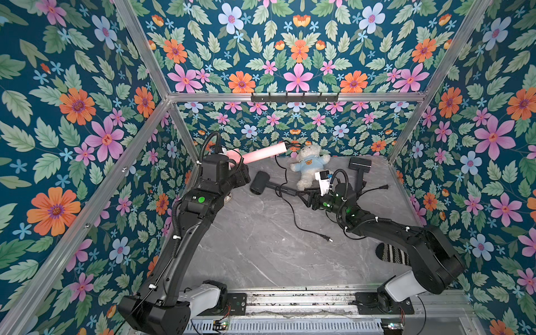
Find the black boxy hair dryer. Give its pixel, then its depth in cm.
(362, 165), 112.2 cm
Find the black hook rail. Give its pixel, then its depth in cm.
(286, 98), 94.2 cm
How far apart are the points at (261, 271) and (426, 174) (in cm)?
88.2
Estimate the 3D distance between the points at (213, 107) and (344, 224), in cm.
80.7
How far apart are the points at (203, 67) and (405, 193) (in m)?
1.177
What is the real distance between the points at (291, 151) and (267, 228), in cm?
49.7
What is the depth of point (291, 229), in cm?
94.3
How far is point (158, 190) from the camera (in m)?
0.929
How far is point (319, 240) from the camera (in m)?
0.912
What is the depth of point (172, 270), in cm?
40.4
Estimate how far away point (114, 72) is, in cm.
68.2
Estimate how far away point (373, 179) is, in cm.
113.0
